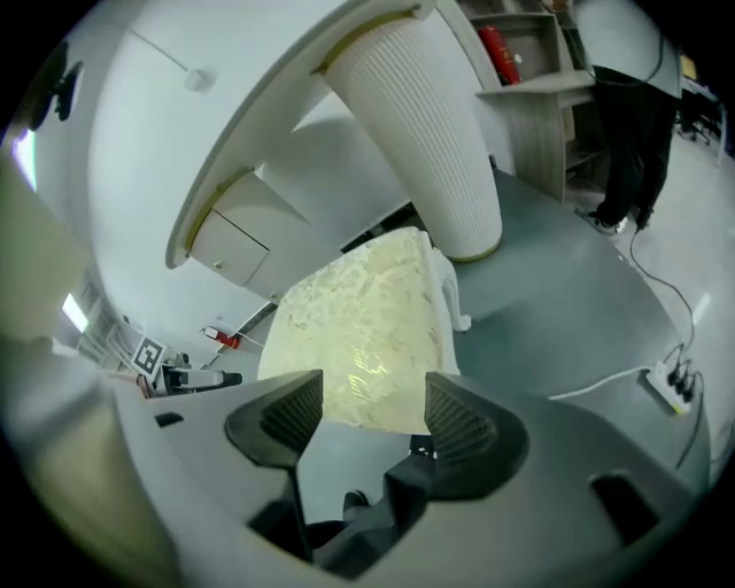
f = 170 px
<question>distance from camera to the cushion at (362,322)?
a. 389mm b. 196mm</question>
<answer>b</answer>
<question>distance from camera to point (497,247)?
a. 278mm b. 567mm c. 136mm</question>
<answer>b</answer>
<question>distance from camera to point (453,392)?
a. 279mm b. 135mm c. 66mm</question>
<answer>c</answer>
